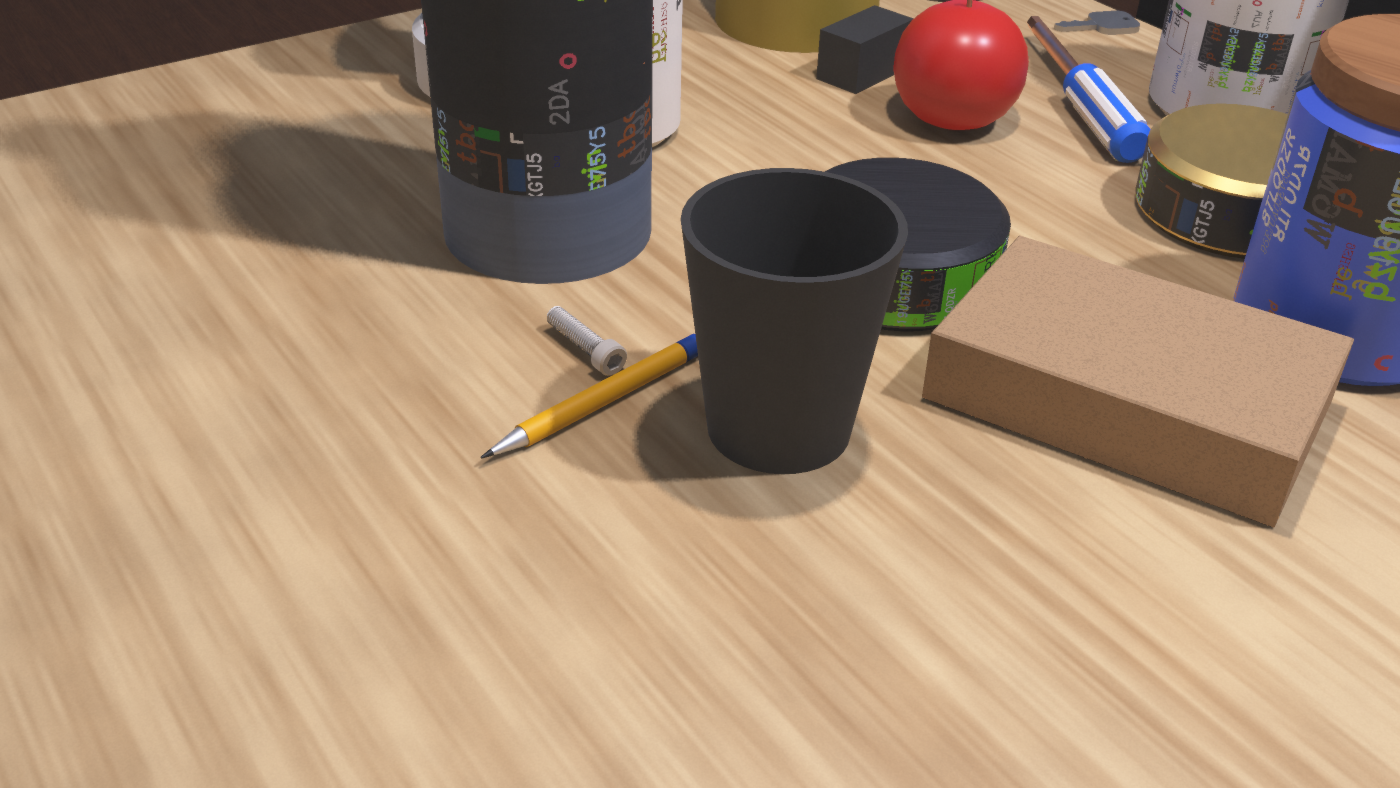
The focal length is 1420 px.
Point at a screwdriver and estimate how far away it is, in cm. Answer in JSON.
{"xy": [1097, 100], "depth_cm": 67.7}
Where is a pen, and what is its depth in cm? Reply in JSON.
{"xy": [596, 396], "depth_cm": 50.0}
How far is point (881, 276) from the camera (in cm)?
43.4
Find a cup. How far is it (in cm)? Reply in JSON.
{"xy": [788, 328], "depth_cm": 43.4}
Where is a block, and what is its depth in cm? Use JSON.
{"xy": [860, 49], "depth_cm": 70.6}
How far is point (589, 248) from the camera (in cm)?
56.7
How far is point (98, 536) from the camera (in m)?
0.447
